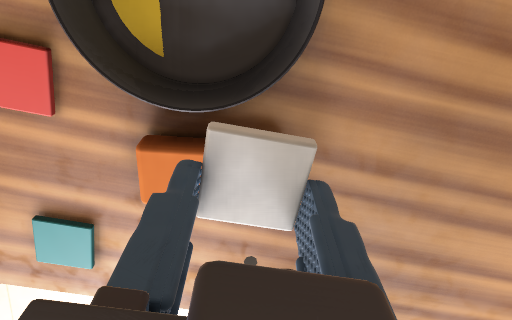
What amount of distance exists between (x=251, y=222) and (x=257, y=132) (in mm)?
46

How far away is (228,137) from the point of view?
5.55 inches

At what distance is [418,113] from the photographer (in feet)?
0.95

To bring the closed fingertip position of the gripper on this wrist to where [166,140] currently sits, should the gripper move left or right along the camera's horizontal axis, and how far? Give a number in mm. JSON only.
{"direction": "left", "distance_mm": 73}

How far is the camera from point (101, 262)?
366mm

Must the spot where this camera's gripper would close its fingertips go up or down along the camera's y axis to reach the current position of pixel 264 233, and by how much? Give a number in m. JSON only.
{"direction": "down", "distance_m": 0.060}

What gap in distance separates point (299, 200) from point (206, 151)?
0.159 feet

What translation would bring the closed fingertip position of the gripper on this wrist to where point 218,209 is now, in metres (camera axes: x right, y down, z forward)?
(-0.015, 0.007, 0.000)

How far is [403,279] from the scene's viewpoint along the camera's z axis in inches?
14.95

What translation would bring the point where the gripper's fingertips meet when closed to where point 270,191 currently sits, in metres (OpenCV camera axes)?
(0.009, -0.002, -0.004)

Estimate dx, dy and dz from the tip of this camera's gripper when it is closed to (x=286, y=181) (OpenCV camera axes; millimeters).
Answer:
(16, -7, -7)

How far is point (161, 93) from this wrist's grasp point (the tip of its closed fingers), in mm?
137

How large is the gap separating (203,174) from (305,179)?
0.05m

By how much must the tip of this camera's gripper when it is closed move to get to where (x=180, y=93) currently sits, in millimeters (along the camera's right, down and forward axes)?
(-56, -68, 103)

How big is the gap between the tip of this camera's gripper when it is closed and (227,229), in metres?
0.20

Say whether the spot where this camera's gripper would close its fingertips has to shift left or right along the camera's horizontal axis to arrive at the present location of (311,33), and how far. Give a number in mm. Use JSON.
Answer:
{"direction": "right", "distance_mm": 40}

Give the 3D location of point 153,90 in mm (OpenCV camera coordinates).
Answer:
(-77, -53, 254)

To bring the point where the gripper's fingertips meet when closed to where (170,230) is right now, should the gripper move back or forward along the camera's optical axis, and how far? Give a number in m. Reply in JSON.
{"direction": "back", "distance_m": 0.052}

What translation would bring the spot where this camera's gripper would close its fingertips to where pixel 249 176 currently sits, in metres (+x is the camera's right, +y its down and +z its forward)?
(0.000, -0.009, -0.008)

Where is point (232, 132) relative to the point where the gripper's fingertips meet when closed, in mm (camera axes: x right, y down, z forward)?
(-7, -28, -17)
